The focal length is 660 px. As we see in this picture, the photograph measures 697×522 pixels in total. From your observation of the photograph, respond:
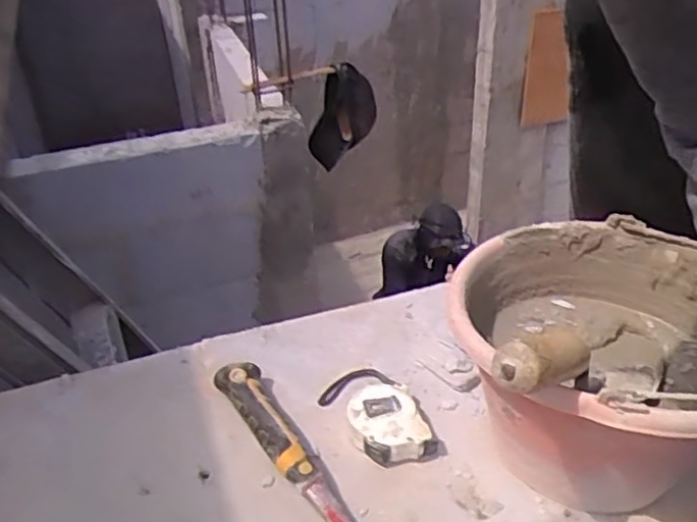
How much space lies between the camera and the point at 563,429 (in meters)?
0.480

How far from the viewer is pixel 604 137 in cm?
52.9

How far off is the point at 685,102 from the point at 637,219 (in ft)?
1.127

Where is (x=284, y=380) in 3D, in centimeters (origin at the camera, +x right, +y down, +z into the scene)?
(-6.6, 12.4, 67.7)

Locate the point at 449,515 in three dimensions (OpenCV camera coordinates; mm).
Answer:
(84, 211, 545)

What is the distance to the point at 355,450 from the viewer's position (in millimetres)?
615

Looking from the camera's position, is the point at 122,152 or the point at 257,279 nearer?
the point at 122,152

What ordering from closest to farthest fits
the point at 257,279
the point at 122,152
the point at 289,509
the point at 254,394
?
the point at 289,509 < the point at 254,394 < the point at 122,152 < the point at 257,279

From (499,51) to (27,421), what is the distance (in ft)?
8.273

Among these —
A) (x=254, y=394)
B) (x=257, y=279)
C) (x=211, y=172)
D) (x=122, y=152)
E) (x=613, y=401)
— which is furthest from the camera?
(x=257, y=279)

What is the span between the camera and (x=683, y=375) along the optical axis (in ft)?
1.778

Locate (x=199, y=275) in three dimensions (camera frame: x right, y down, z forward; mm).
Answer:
(-373, 37, 1641)

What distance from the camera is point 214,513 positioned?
1.832 feet

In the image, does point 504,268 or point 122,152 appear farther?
point 122,152

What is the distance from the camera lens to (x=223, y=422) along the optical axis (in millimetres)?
628

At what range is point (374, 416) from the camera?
0.593 m

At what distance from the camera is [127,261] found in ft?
4.485

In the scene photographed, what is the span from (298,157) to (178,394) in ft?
3.457

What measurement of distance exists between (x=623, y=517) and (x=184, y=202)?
1.173 m

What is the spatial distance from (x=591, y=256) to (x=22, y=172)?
1296 mm

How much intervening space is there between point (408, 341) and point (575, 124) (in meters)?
0.298

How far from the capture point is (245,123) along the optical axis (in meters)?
1.556

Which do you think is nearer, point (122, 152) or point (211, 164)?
point (122, 152)
